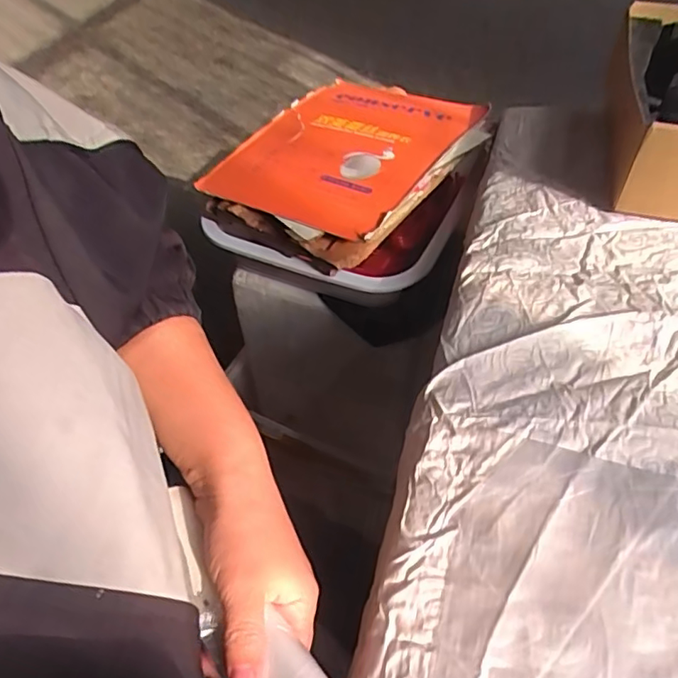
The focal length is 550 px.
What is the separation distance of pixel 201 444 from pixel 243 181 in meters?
0.408

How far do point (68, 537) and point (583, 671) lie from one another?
0.866ft

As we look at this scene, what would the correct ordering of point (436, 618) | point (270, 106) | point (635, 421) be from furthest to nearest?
point (270, 106) > point (635, 421) > point (436, 618)

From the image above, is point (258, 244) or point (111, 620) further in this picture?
point (258, 244)

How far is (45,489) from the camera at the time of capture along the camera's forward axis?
0.198 metres

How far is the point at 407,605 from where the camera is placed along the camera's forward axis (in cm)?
31.7

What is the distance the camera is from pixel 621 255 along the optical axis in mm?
497

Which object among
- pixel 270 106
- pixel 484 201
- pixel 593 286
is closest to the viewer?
pixel 593 286

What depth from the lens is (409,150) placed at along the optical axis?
2.169ft

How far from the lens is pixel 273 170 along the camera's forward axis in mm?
643

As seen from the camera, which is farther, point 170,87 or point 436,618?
point 170,87

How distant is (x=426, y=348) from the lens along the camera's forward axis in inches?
25.67

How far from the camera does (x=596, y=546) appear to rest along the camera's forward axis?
33.1cm

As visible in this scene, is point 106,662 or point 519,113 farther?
point 519,113

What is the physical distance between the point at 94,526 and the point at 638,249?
1.601 feet

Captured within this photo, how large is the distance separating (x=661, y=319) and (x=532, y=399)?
0.136m

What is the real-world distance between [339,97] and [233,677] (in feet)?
2.303

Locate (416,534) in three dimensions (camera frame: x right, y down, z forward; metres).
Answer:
(0.048, 0.122, 0.345)

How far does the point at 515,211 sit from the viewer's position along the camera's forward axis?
547mm

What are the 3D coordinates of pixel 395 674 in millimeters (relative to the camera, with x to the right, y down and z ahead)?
(30, 178, 294)

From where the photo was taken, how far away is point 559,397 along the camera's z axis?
15.55 inches

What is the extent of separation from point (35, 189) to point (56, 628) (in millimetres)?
174

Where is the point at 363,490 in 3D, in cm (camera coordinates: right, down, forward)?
(3.4, 21.6, 78.6)
